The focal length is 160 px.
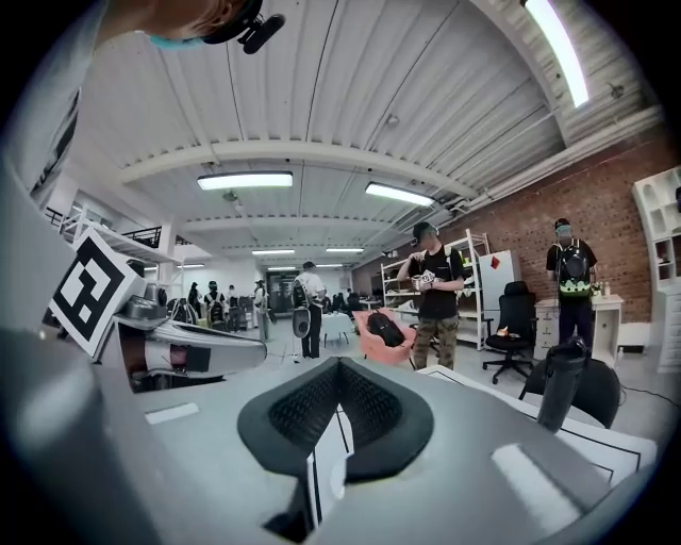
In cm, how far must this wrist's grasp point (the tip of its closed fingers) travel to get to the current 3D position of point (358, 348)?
319.5

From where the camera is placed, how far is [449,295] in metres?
1.198

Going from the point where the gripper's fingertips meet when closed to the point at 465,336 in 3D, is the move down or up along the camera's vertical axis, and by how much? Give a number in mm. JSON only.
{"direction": "down", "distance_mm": 984}

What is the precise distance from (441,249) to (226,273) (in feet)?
19.907

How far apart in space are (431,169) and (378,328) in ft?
7.963

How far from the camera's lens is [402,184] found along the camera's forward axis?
2.356 metres

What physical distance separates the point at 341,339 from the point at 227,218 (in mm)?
3673

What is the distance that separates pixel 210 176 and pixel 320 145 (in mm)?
1295

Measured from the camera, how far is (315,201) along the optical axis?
275.4cm

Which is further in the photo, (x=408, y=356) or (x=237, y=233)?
(x=237, y=233)

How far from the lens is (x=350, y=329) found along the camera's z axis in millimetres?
3416

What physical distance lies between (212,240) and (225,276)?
1640 mm

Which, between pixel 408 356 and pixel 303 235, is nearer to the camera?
pixel 408 356

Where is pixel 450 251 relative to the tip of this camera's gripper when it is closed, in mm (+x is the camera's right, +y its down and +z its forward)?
(945, -265, 1106)

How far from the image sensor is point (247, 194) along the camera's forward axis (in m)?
2.237

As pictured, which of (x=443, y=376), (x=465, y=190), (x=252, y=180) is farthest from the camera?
(x=465, y=190)

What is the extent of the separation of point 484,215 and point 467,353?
2415mm

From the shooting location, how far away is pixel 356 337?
3678 mm

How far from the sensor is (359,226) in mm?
3658

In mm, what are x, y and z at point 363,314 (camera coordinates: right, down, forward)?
(317, 542, 2236)

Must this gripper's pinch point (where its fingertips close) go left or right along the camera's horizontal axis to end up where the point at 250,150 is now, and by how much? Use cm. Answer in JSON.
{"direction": "left", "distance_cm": 93.8}

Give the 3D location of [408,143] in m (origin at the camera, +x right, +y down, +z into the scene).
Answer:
(0.805, -1.603, 1.520)

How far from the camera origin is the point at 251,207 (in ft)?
8.606

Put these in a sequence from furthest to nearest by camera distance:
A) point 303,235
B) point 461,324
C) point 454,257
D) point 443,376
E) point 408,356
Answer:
point 303,235
point 461,324
point 408,356
point 454,257
point 443,376

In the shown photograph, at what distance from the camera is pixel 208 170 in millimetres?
1531

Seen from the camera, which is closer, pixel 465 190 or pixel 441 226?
pixel 465 190

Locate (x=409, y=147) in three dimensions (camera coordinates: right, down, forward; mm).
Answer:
(840, -1594, 1580)
